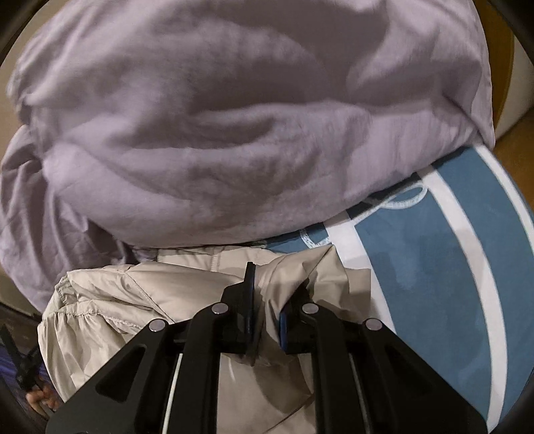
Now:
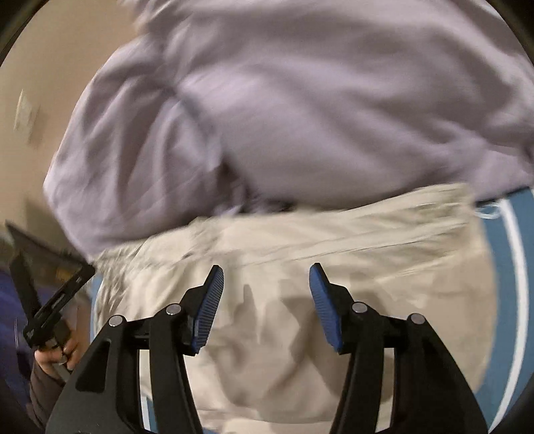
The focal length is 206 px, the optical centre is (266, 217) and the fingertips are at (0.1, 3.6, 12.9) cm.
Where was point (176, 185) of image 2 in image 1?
[72, 248]
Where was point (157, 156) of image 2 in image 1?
[52, 226]
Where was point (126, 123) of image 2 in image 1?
[27, 200]
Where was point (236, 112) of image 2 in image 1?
[64, 187]
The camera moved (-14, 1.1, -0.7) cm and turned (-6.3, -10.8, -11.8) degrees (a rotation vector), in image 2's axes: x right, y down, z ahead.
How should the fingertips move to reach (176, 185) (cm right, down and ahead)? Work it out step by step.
In image 1: (72, 248)
Lens distortion: too large to triangulate
Depth ≈ 28.8 cm
Right of the camera ≈ -13.6 cm
Down from the camera ≈ -4.8 cm
From the fingertips = (right, down, depth) − fingertips = (-13.6, -4.8, 28.8) − (0.1, 3.6, 12.9) = (-13.7, -8.4, 15.9) cm
Between the fingers? no
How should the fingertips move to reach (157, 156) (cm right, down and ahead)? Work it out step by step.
In image 1: (52, 226)
Lens distortion: too large to triangulate
Depth ≈ 26.1 cm
Right of the camera ≈ -15.9 cm
Down from the camera ≈ -8.9 cm
From the fingertips = (right, down, depth) − fingertips = (-15.9, -8.9, 26.1) − (0.1, 3.6, 12.9) = (-16.0, -12.5, 13.2) cm
Between the fingers? no
